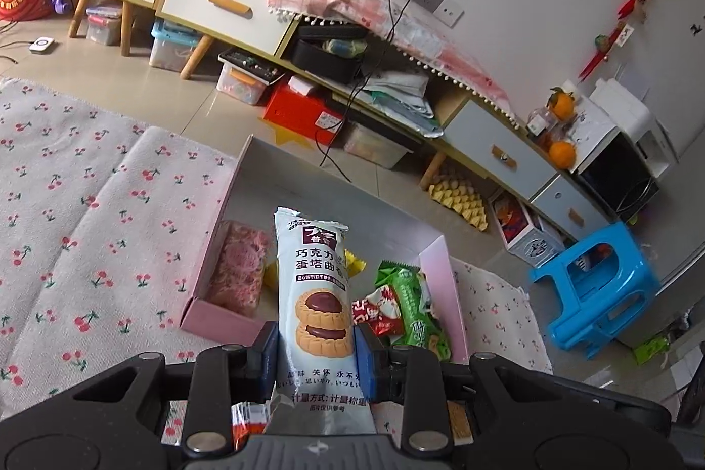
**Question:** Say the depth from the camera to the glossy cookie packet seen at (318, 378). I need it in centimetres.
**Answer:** Its depth is about 12.7 centimetres.

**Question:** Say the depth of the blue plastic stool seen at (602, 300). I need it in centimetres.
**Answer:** Its depth is about 102.9 centimetres.

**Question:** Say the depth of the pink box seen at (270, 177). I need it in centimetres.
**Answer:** Its depth is about 38.1 centimetres.

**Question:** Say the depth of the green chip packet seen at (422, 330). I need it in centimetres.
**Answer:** Its depth is about 30.9 centimetres.

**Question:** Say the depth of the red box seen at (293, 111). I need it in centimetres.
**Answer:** Its depth is about 106.2 centimetres.

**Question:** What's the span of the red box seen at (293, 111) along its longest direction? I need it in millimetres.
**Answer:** It comes to about 223 millimetres.

